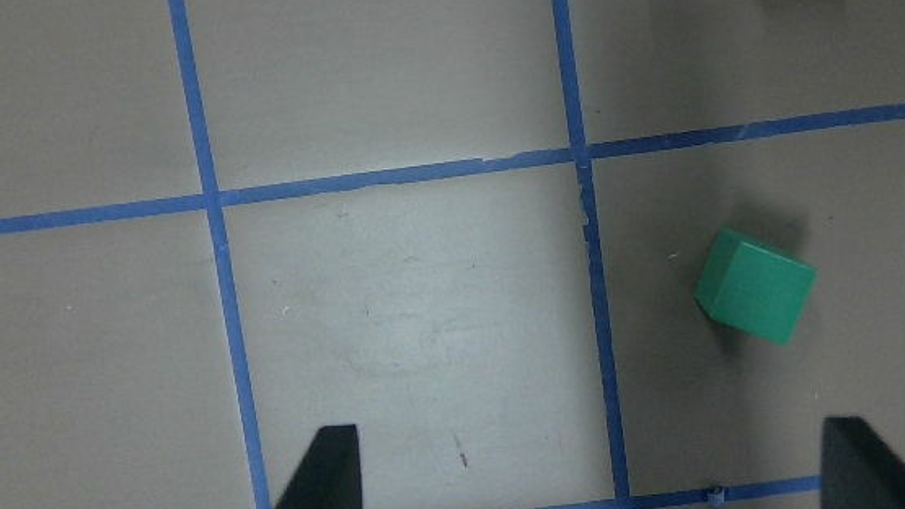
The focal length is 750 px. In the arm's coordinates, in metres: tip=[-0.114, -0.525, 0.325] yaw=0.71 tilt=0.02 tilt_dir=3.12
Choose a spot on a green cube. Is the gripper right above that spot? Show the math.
Green cube: pixel (752, 289)
Going straight down, the gripper lands at: (552, 207)
Offset right in the picture ≈ 0.118 m
Offset up in the picture ≈ -0.044 m
Picture right, in the arm's axes = (cos(yaw), sin(yaw)) = (cos(0.71), sin(0.71)) = (0.758, 0.652)
Picture up, in the arm's axes = (-sin(yaw), cos(yaw)) = (-0.652, 0.758)
Move = offset right · picture right + offset up · picture up = 0.118 · (0.758, 0.652) + (-0.044) · (-0.652, 0.758) = (0.118, 0.044) m
Goal = tip + move = (-0.114, -0.525) + (0.118, 0.044) = (0.004, -0.481) m
Length of the move = √(0.118² + 0.044²) = 0.126 m
Lined up (within 0.02 m)? 0.126 ≥ 0.02, so no
